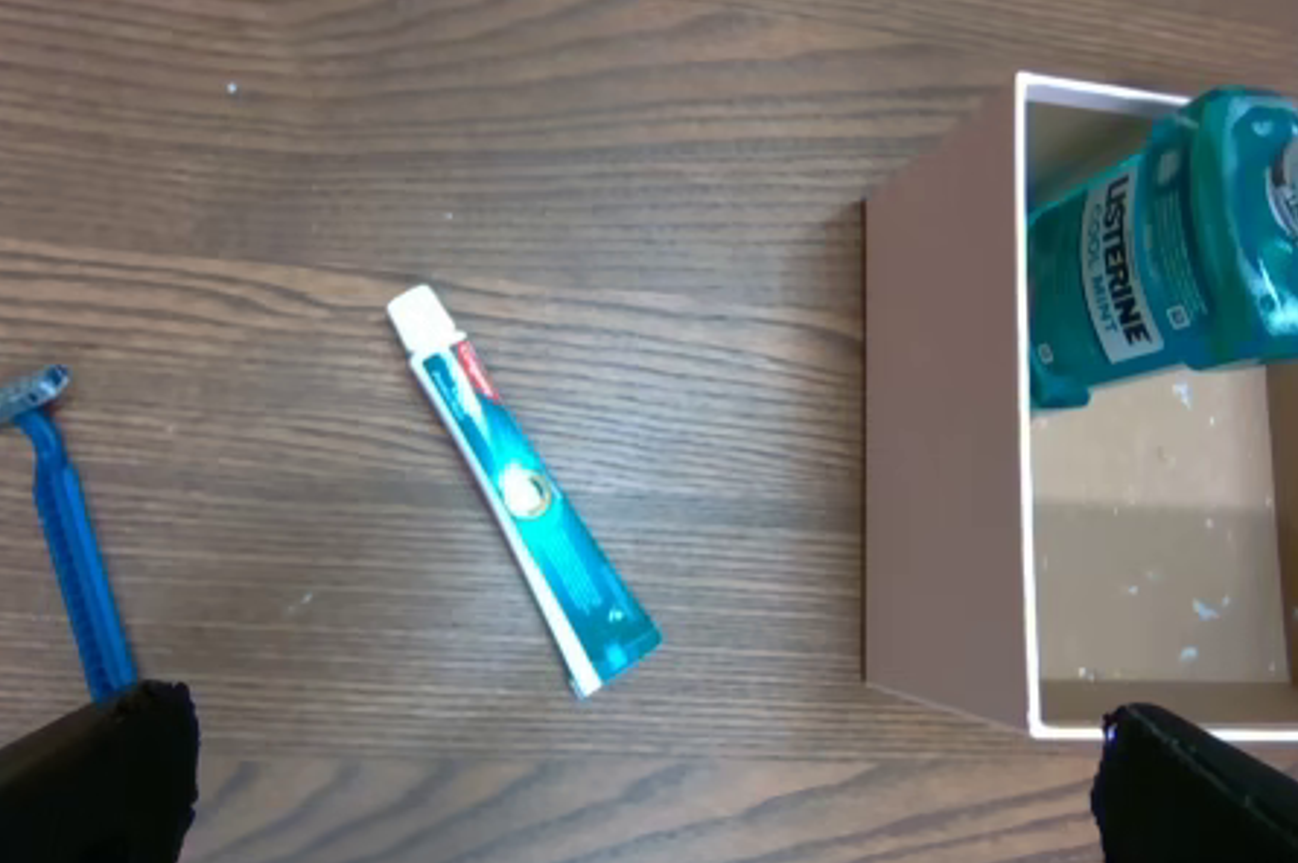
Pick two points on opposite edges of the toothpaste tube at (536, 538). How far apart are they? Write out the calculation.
Physical size ≈ 14.1 cm
Edges: (388, 313), (622, 669)
Size in the image = √((622 - 388)² + (669 - 313)²) = 426 px
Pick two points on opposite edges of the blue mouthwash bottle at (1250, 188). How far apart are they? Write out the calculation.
Physical size ≈ 7.3 cm
Edges: (1228, 89), (1287, 357)
Size in the image = √((1287 - 1228)² + (357 - 89)²) = 274 px
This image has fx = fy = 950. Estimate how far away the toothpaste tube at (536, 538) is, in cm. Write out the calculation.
Depth = focal length · physical size / size in the image = 950 · 14.1 / 426 = 31.4 cm
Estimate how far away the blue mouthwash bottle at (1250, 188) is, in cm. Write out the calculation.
Depth = focal length · physical size / size in the image = 950 · 7.3 / 274 = 25.3 cm
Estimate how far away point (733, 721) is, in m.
0.33
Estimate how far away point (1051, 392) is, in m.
0.33
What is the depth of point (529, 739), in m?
0.31
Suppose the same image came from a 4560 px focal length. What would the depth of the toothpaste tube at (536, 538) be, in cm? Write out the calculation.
Depth = focal length · physical size / size in the image = 4560 · 14.1 / 426 = 150.9 cm
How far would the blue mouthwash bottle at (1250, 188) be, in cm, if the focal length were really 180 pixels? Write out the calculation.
Depth = focal length · physical size / size in the image = 180 · 7.3 / 274 = 4.8 cm
